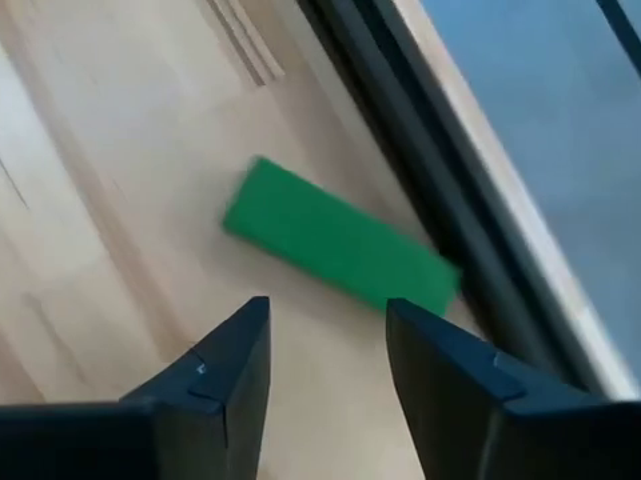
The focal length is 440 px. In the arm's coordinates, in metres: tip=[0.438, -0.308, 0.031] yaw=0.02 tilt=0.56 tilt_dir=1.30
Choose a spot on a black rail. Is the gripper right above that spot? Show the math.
Black rail: at (437, 200)
Where the gripper would land: (313, 314)
Error right in the image ≈ 0.041 m
Error up in the image ≈ 0.037 m
Image right, in the arm's axes = (cos(yaw), sin(yaw)) = (cos(0.02), sin(0.02)) = (1.000, 0.020)
Image up, in the arm's axes = (-sin(yaw), cos(yaw)) = (-0.020, 1.000)
Move = error right * image right + error up * image up = 0.041 * (1.000, 0.020) + 0.037 * (-0.020, 1.000) = (0.040, 0.038) m
Target = tip + move = (0.438, -0.308) + (0.040, 0.038) = (0.478, -0.270) m
Distance to move = sqrt(0.040^2 + 0.038^2) = 0.055 m
Lined up (within 0.02 m)? 0.055 >= 0.02, so no
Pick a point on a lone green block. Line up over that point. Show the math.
Lone green block: at (339, 251)
Where the gripper would land: (313, 314)
Error right in the image ≈ 0.005 m
Error up in the image ≈ 0.019 m
Image right, in the arm's axes = (cos(yaw), sin(yaw)) = (cos(0.02), sin(0.02)) = (1.000, 0.020)
Image up, in the arm's axes = (-sin(yaw), cos(yaw)) = (-0.020, 1.000)
Move = error right * image right + error up * image up = 0.005 * (1.000, 0.020) + 0.019 * (-0.020, 1.000) = (0.005, 0.019) m
Target = tip + move = (0.438, -0.308) + (0.005, 0.019) = (0.443, -0.289) m
Distance to move = sqrt(0.005^2 + 0.019^2) = 0.01965 m
Already lined up (within 0.02 m)? 0.01965 < 0.02, so yes
